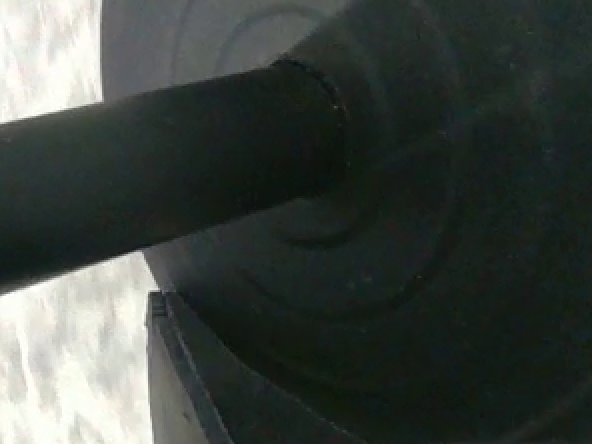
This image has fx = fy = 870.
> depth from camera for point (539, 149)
9.9 cm.
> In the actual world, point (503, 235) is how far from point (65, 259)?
4.9 cm.
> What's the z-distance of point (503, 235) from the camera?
10.4 cm.
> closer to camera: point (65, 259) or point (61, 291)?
Point (65, 259).
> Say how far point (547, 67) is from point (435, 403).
4.4 cm.
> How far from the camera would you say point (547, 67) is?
9.6 cm.
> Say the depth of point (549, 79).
9.6 cm.
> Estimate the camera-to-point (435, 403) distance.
11.6 cm.
